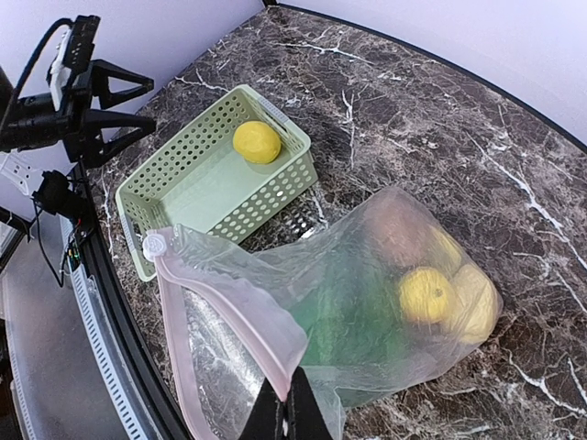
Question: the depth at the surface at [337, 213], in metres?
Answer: Approximately 0.427 m.

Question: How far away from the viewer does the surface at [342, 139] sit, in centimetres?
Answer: It's 47.6 cm away.

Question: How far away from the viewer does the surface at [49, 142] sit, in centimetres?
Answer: Around 26.2 cm.

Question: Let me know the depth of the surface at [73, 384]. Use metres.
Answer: Maybe 0.462 m.

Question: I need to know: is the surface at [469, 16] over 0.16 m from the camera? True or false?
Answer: true

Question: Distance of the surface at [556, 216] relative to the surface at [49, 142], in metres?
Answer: That's roughly 0.618 m.

